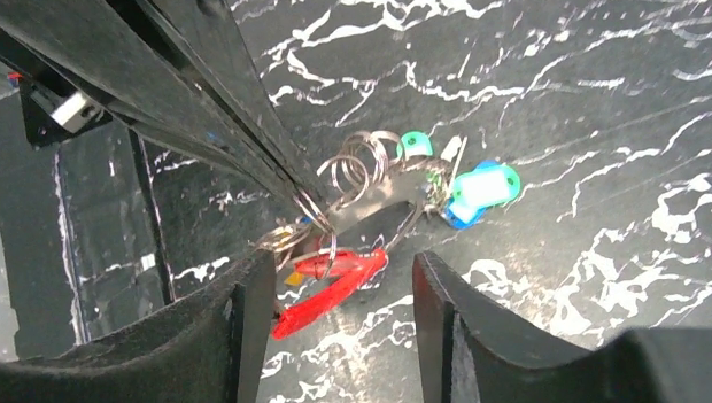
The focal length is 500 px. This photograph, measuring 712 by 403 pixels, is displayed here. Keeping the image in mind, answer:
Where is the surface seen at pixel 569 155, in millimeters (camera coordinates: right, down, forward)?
(133, -29, 308)

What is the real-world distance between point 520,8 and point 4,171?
40.7 centimetres

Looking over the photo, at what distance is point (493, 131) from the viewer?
12.63 inches

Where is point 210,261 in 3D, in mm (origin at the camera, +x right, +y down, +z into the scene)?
(-99, 41, 344)

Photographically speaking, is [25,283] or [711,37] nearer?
[711,37]

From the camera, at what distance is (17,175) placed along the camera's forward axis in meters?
0.390

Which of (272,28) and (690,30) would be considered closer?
(690,30)

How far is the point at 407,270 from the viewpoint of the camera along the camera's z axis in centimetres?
31.5

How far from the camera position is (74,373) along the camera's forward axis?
0.150 feet

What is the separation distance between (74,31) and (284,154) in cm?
6.9

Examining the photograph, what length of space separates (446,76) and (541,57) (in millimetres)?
63

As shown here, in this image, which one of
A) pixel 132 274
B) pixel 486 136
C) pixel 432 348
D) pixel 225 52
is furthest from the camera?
pixel 132 274

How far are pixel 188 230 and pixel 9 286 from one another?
5.85 inches

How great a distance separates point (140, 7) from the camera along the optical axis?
0.453 feet

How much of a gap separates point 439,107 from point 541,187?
0.084 m

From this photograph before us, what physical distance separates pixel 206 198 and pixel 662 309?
0.298 meters

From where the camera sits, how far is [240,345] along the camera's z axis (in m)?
0.104

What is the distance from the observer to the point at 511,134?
0.318 metres

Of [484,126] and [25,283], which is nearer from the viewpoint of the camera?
[484,126]

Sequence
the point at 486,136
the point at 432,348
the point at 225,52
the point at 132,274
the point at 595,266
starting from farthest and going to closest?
the point at 132,274 > the point at 486,136 > the point at 595,266 > the point at 225,52 > the point at 432,348

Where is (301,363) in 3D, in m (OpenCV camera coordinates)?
(-0.035, 0.103, 0.318)

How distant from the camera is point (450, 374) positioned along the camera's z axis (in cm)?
8.5

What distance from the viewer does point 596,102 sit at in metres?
0.311
